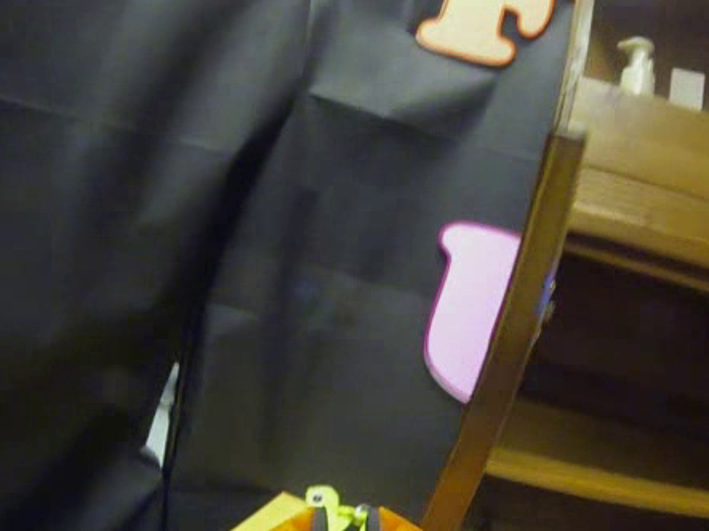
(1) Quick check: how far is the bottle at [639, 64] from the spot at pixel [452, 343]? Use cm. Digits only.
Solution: 54.2
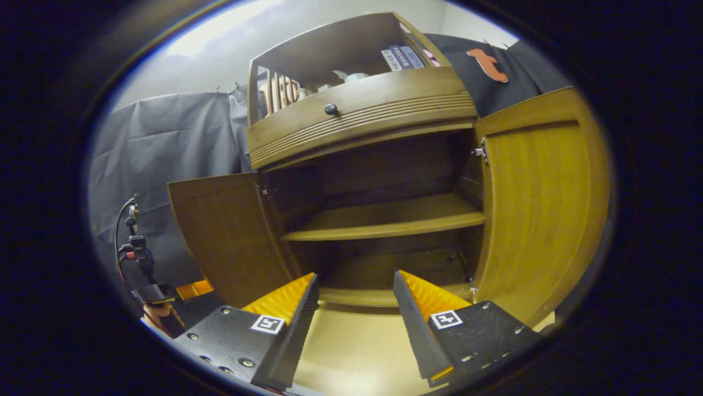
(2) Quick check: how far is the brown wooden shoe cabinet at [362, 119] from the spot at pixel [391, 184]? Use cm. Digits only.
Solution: 35.4
